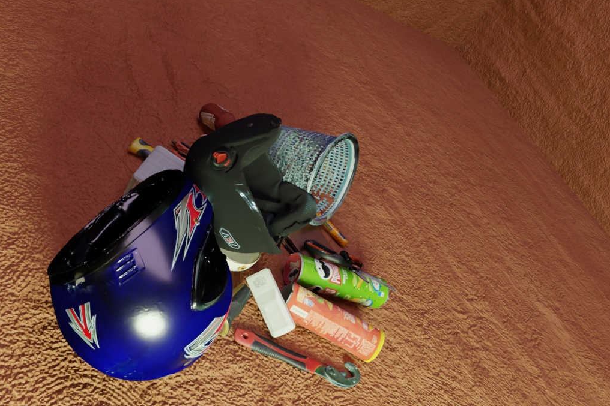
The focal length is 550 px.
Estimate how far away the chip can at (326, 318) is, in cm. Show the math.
Opposite edges: (281, 292), (382, 347)
Real span across the view ≈ 22.7 cm
Span in pixels = sqrt((382 - 281)^2 + (347 - 292)^2) = 115 px
Distance = focal length * real span / span in pixels = 550 * 22.7 / 115 = 108.6 cm
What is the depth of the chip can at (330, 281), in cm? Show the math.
Opposite edges: (284, 266), (388, 297)
Real span across the view ≈ 23.4 cm
Span in pixels = sqrt((388 - 284)^2 + (297 - 266)^2) = 109 px
Distance = focal length * real span / span in pixels = 550 * 23.4 / 109 = 118.1 cm
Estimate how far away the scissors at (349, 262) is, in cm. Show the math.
Opposite edges: (303, 246), (396, 289)
Real span across the view ≈ 22.0 cm
Span in pixels = sqrt((396 - 303)^2 + (289 - 246)^2) = 102 px
Distance = focal length * real span / span in pixels = 550 * 22.0 / 102 = 118.6 cm
